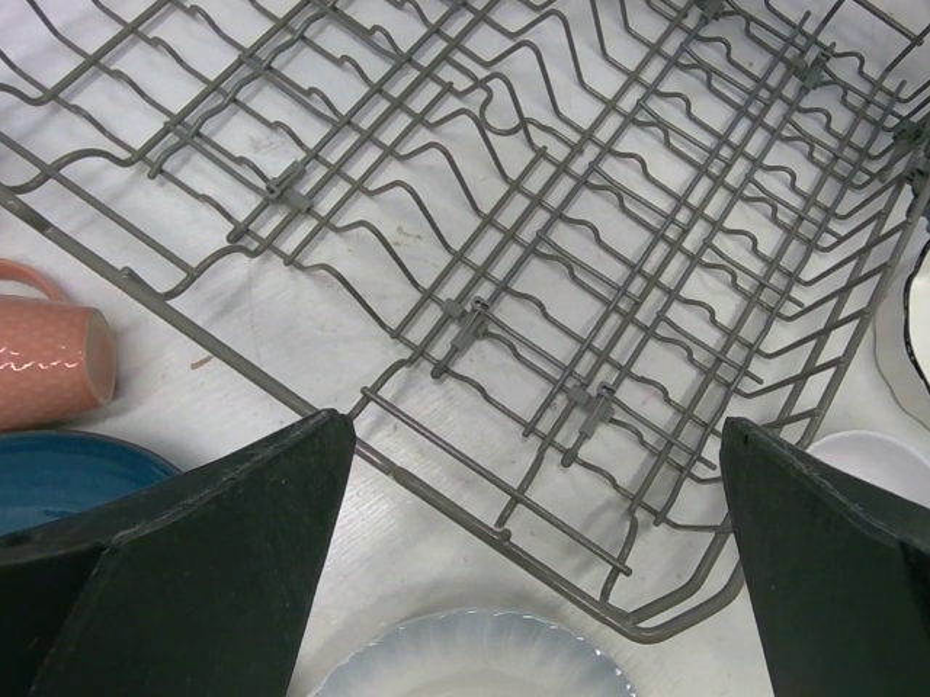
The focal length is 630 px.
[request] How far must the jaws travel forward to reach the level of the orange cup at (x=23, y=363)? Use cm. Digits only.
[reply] 7.9
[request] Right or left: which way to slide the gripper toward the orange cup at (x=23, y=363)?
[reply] left
